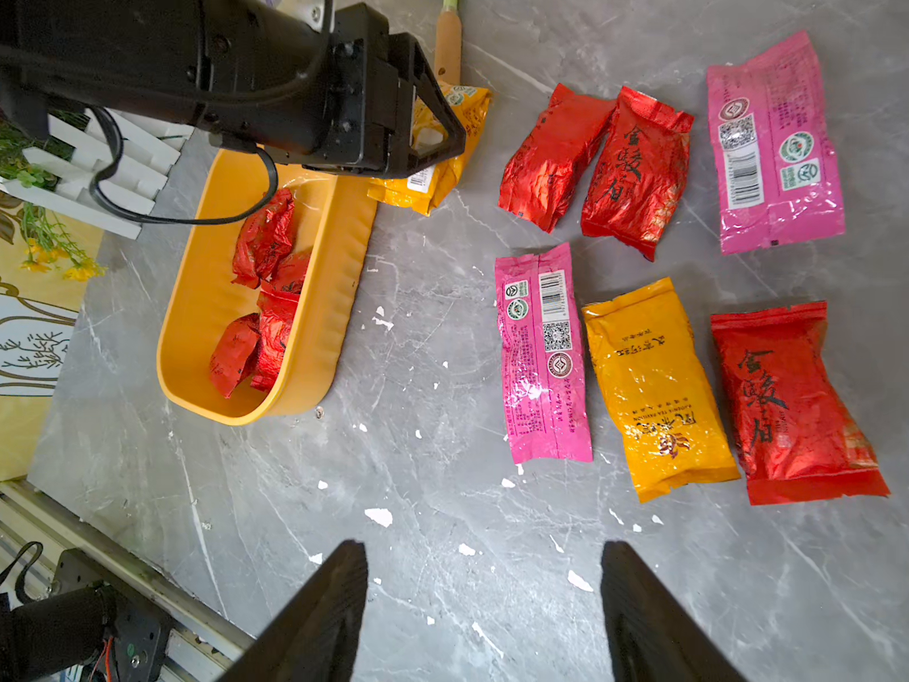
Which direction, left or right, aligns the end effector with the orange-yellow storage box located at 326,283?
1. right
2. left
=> 2.
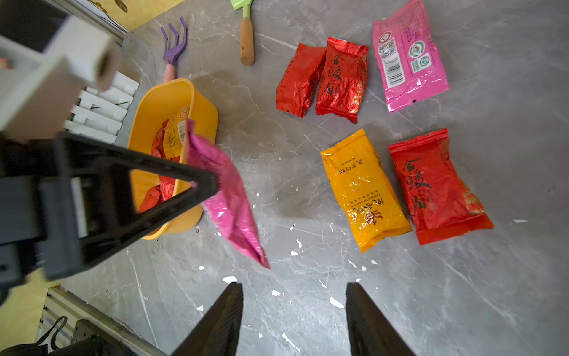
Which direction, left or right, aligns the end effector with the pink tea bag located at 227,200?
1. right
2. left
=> 2.
